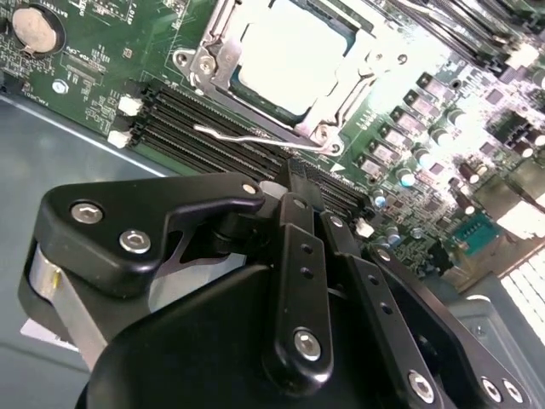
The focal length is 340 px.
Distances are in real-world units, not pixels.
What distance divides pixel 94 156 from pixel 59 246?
0.430ft

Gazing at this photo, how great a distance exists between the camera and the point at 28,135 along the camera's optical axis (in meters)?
0.169

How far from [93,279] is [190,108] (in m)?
0.130

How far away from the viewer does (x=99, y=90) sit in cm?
18.0

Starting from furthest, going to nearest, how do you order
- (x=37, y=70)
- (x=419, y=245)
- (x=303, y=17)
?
1. (x=419, y=245)
2. (x=37, y=70)
3. (x=303, y=17)

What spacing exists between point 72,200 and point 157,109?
0.118 metres

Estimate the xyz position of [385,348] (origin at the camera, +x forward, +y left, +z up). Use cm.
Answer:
(7.0, -2.4, -3.0)

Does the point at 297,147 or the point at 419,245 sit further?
the point at 419,245

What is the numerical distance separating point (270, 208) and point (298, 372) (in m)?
0.066

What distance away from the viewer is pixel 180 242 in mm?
96

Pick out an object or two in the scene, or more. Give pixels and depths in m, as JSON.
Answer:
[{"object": "cpu", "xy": [289, 60], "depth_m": 0.160}]

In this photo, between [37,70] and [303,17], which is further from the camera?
[37,70]

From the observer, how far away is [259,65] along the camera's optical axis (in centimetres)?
16.2

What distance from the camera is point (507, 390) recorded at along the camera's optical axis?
78 millimetres

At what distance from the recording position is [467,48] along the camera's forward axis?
0.519 ft

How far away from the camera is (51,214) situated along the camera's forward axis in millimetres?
68

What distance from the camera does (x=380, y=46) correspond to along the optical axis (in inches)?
6.26

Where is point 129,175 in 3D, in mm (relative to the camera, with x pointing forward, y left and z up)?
(187, 79, 15)
